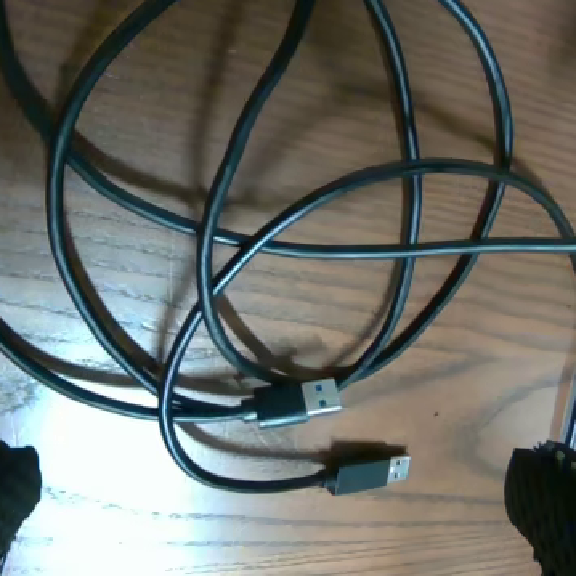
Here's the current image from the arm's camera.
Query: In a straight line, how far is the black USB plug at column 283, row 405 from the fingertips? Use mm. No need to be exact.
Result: About 89 millimeters.
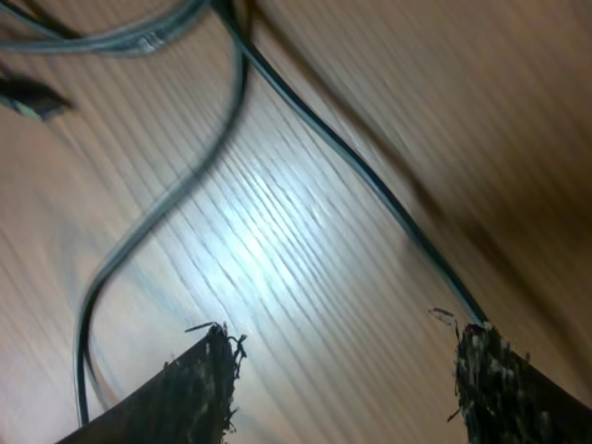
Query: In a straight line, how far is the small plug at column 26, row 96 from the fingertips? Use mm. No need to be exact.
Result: About 187 millimeters.
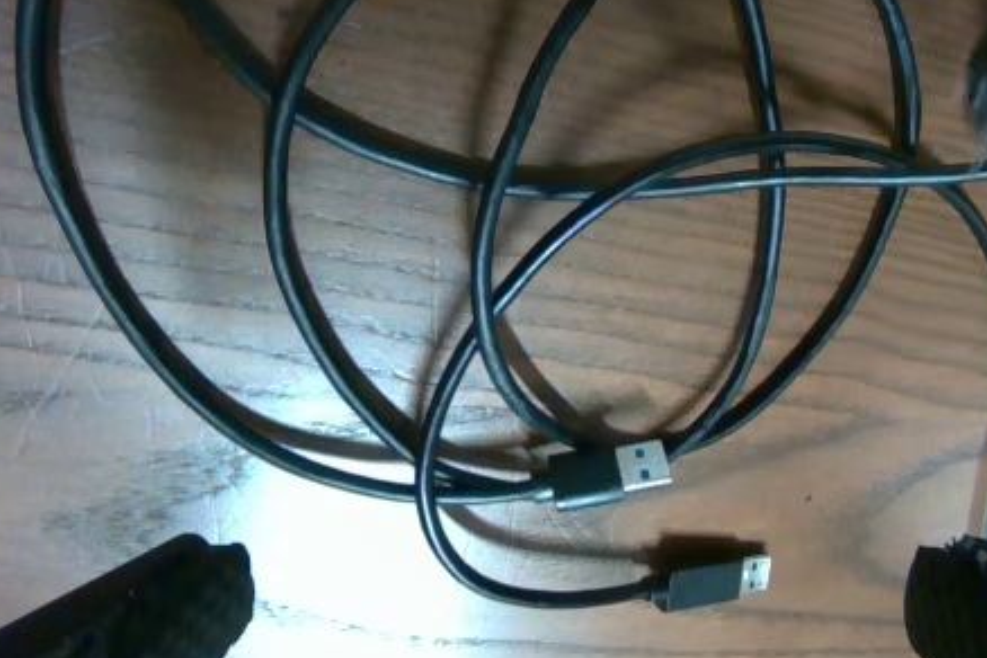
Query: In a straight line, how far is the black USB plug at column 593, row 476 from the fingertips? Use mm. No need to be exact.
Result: About 89 millimeters.
